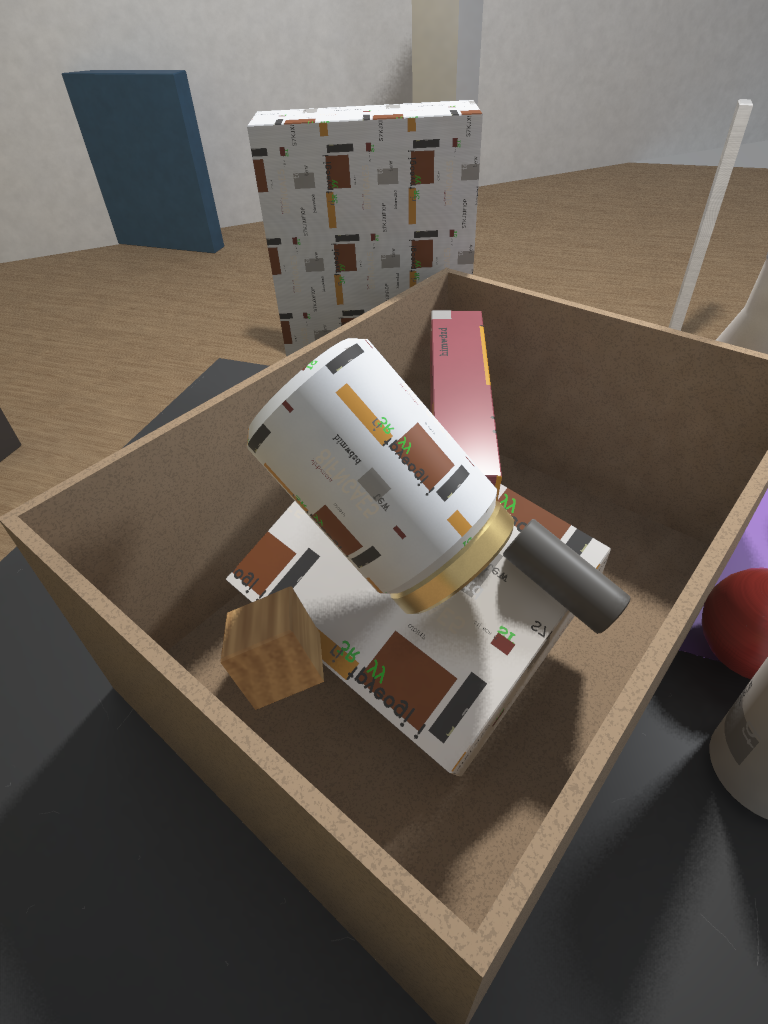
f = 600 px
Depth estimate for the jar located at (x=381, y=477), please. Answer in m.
0.273 meters
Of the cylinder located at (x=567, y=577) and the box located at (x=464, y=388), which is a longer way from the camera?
the box
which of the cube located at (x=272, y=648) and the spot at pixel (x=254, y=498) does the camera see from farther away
the spot at pixel (x=254, y=498)
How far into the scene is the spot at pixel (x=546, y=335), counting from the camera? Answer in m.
0.490 meters
